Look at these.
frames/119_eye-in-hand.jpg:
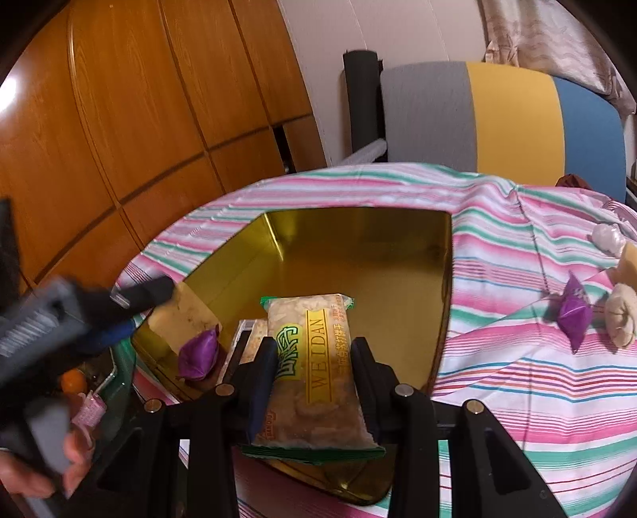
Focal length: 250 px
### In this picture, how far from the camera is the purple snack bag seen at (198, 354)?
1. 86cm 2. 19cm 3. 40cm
2. 19cm

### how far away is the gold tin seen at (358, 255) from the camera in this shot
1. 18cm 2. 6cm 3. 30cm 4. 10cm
3. 30cm

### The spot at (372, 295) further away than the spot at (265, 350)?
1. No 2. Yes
2. Yes

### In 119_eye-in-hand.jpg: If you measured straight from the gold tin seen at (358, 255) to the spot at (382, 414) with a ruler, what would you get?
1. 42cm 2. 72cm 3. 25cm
3. 25cm

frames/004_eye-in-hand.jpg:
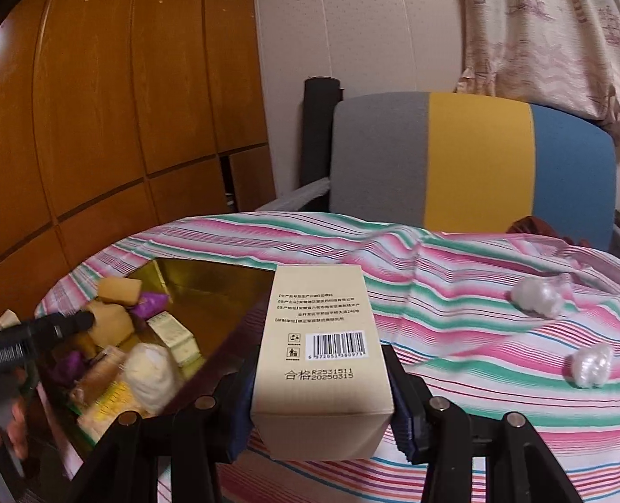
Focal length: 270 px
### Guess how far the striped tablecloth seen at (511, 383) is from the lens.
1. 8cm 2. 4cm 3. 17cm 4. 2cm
3. 17cm

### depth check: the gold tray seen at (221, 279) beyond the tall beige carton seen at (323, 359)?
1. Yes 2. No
1. Yes

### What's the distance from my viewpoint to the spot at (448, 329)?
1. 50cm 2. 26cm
2. 26cm

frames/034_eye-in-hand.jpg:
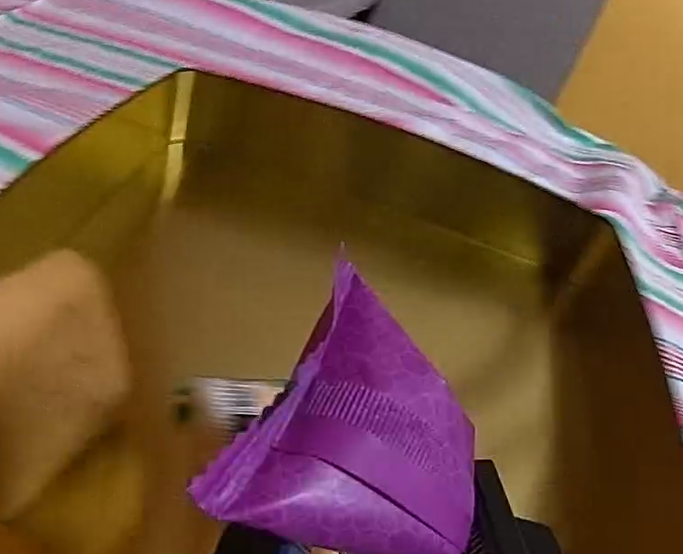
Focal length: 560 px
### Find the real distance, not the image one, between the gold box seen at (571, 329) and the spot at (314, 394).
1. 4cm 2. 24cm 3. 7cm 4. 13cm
2. 24cm

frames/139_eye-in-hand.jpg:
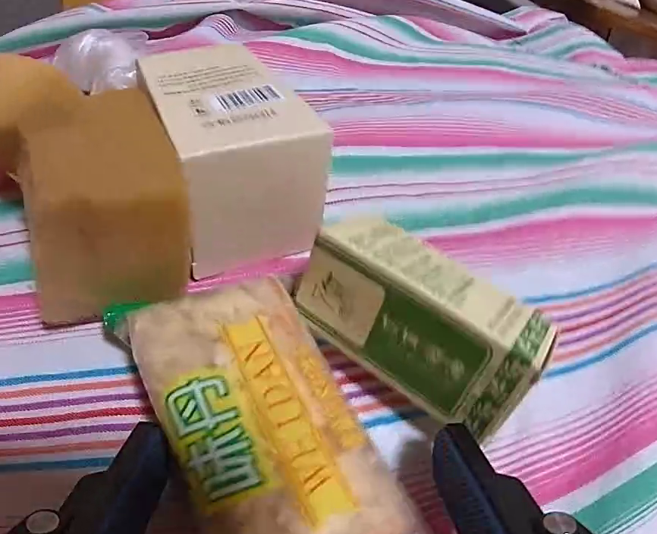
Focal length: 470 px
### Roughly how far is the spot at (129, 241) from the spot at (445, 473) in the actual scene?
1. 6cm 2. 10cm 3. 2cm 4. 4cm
2. 10cm

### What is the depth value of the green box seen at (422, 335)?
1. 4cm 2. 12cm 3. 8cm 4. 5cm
2. 12cm

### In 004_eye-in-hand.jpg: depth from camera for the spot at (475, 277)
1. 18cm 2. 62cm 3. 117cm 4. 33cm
4. 33cm

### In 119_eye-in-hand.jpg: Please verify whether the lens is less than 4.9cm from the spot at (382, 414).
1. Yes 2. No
2. No

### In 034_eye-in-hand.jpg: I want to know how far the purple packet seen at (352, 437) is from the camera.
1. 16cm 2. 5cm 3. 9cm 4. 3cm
3. 9cm

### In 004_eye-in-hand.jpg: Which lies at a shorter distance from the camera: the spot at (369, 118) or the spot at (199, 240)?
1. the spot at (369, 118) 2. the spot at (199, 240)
2. the spot at (199, 240)

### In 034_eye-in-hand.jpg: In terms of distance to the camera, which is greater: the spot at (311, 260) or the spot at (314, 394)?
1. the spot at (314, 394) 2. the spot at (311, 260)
2. the spot at (311, 260)

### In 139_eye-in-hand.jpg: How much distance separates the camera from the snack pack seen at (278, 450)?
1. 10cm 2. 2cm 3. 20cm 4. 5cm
1. 10cm

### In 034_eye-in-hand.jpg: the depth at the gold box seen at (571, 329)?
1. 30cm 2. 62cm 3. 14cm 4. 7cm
1. 30cm

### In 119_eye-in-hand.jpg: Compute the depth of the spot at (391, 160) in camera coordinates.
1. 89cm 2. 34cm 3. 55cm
1. 89cm

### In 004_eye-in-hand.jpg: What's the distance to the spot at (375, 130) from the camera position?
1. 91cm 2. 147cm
1. 91cm

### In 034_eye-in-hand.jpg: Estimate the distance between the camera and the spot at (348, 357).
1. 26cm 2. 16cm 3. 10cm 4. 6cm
3. 10cm

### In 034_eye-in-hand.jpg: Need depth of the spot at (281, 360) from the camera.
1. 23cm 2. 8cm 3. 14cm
1. 23cm

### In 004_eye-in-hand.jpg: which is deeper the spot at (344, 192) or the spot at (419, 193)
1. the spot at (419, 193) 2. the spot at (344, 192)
2. the spot at (344, 192)

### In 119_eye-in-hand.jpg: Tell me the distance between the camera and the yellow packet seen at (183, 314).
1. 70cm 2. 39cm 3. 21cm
3. 21cm

